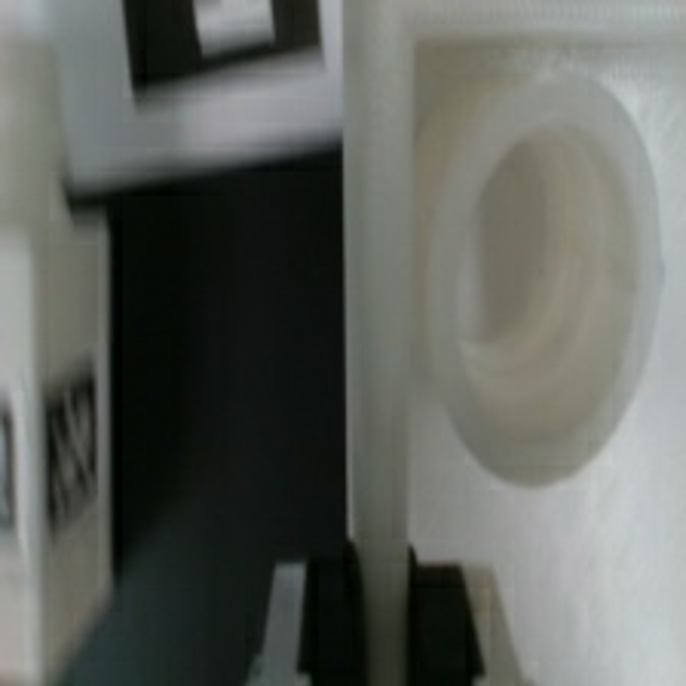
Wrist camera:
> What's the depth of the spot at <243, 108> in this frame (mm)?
119
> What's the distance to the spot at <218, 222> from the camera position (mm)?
123
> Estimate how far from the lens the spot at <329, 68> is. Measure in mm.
116
